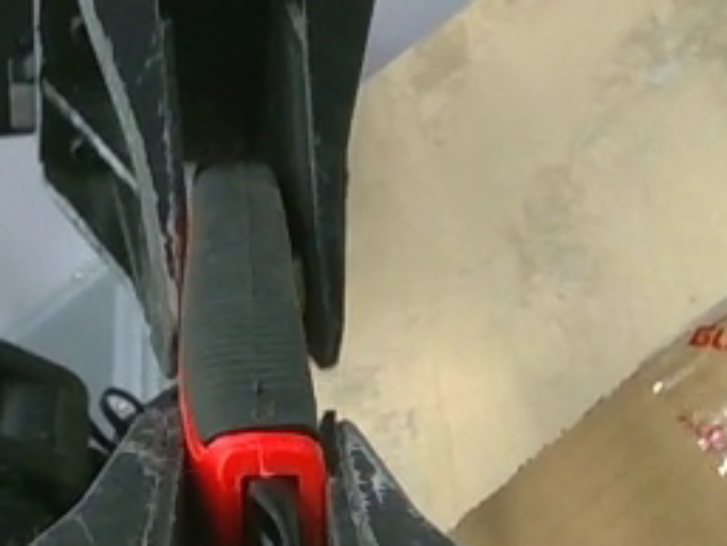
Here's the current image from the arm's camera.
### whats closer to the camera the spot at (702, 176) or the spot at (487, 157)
spot at (702, 176)

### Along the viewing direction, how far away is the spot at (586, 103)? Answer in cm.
56.9

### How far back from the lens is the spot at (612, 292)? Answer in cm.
49.7

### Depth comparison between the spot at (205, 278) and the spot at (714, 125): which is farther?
spot at (714, 125)

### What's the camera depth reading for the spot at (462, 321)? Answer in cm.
54.9

